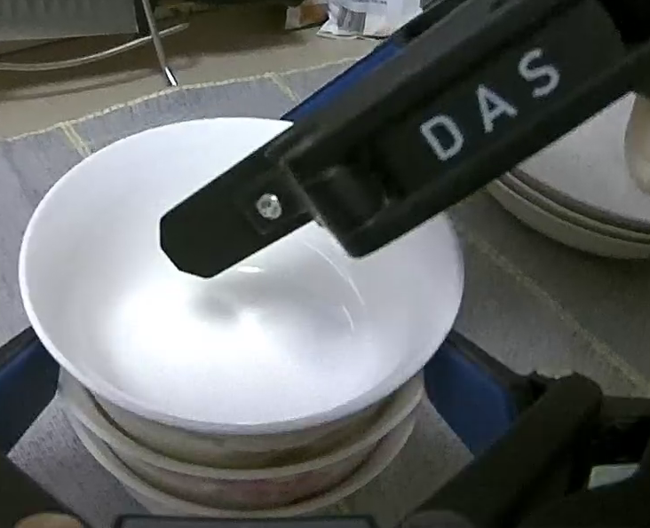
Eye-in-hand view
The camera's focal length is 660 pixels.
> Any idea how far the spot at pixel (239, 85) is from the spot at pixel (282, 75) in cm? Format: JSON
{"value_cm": 4}
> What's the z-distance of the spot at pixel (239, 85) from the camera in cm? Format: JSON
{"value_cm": 43}
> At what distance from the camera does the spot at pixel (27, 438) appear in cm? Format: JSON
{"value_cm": 20}
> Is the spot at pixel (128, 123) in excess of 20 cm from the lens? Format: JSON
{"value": true}
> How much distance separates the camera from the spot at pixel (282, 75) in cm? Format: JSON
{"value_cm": 44}
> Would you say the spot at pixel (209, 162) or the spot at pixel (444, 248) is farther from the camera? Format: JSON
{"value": "spot at pixel (209, 162)"}
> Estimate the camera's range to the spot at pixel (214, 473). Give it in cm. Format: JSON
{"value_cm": 13}
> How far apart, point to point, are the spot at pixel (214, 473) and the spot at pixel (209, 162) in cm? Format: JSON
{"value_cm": 9}
